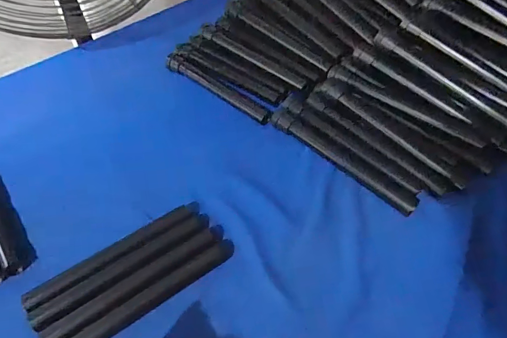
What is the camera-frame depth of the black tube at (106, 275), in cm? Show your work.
Opposite edges: (28, 320), (198, 212)
True size across the view ≈ 24.5 cm
Size in the image = √((198 - 28)² + (320 - 212)²) = 201 px
Focal length ≈ 360 px
Distance = focal length × true size / size in the image = 360 × 24.5 / 201 = 43.9 cm
